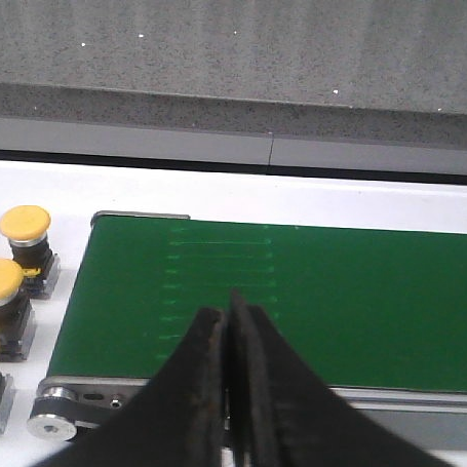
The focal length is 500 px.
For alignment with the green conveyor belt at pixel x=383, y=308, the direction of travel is right.
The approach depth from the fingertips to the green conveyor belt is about 21.7 centimeters.
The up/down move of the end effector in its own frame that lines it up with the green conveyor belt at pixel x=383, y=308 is 10.9 centimeters down.
